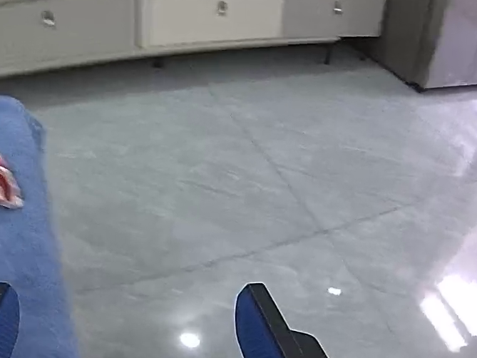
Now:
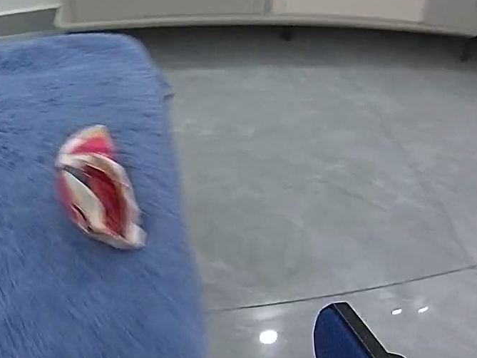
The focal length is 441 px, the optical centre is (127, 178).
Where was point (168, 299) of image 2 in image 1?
[30, 226]
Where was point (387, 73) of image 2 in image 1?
[249, 85]
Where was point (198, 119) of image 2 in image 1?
[82, 144]
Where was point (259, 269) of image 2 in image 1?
[136, 253]
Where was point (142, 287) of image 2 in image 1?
[18, 222]
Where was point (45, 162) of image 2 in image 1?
out of view
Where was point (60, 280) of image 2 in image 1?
out of view
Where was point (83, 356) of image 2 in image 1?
out of view
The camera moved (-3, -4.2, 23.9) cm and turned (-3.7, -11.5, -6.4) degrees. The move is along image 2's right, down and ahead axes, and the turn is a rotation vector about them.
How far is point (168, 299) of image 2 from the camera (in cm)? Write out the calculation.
Same point in image 1: (30, 226)
Lens distortion: small
Corrected for the turn = (30, 226) rotated by (3.7, 11.5, 6.4) degrees = (117, 191)
Shift in y = 191 - 299 = -108 px
Pixels from centre = 191 - 178 = 13 px
Depth = (focal length * move down - pixels from centre * move ahead) / shift = (441 * (-4.2) - 13 * 23.9) / (-108) = (-1852.2 - 310.7) / (-108) = -2162.9 / (-108) = 20.0 cm
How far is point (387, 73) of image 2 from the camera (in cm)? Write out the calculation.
Same point in image 1: (249, 85)
Lens distortion: too large to triangulate
Depth: about 123.1 cm
